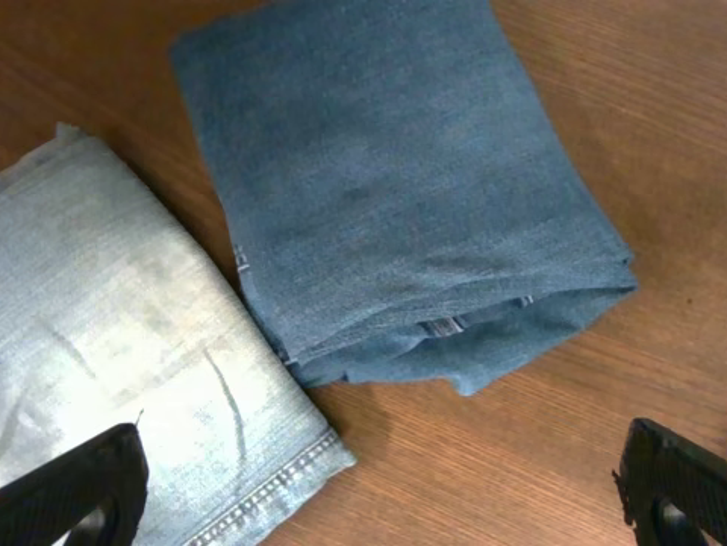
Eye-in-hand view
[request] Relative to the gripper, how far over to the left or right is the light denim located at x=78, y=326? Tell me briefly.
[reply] 164 millimeters to the left, approximately.
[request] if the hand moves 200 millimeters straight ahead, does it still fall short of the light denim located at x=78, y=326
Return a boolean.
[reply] false
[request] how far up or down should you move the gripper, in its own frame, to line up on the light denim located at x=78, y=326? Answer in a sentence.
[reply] Move the gripper 67 millimeters down.
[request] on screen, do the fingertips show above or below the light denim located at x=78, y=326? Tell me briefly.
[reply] In the camera image, the fingertips are below the light denim located at x=78, y=326.
